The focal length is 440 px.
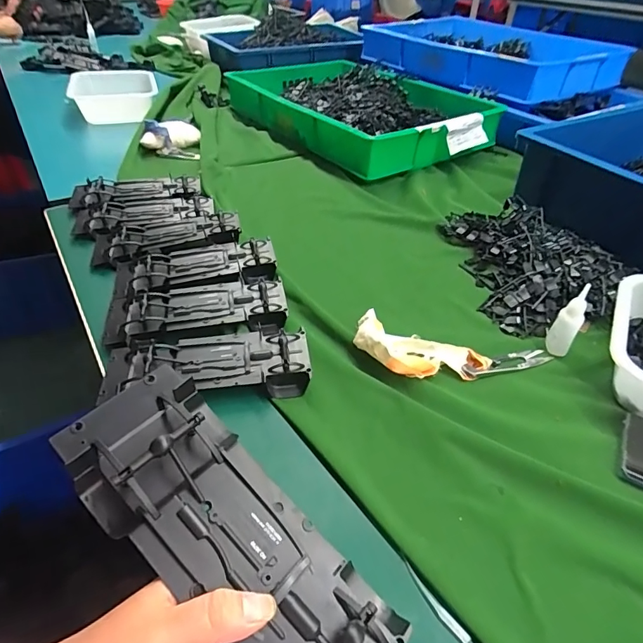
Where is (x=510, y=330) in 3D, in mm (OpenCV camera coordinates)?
(213, 10, 496)

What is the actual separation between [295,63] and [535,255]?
916 mm

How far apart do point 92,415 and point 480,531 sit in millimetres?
280

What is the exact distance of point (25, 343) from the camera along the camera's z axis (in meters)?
1.599

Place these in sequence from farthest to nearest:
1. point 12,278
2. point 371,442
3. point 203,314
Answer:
1. point 12,278
2. point 203,314
3. point 371,442

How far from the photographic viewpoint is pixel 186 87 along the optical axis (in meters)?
1.111

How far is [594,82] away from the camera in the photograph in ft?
2.967

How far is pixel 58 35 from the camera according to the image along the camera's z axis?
5.343 feet

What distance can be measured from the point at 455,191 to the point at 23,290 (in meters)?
1.414

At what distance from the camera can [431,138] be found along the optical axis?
0.774m

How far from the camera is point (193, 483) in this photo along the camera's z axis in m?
0.226

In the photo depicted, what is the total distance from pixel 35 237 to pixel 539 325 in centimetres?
155.3

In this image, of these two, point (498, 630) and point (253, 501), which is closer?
point (253, 501)

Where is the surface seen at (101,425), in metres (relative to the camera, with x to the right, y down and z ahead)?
(-0.119, 0.056, 0.238)

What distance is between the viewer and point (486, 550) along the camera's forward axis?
0.319 m

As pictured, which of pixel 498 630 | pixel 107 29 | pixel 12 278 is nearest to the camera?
pixel 498 630

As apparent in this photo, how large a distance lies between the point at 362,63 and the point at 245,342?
3.123ft

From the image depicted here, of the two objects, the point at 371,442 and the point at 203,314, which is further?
the point at 203,314

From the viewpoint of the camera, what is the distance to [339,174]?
2.590 ft

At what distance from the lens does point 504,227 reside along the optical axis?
60.4 centimetres

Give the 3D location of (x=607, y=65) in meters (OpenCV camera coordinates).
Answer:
(0.581, -0.519, 0.894)

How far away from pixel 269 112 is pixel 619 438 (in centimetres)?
87.4

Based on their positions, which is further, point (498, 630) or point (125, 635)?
point (498, 630)
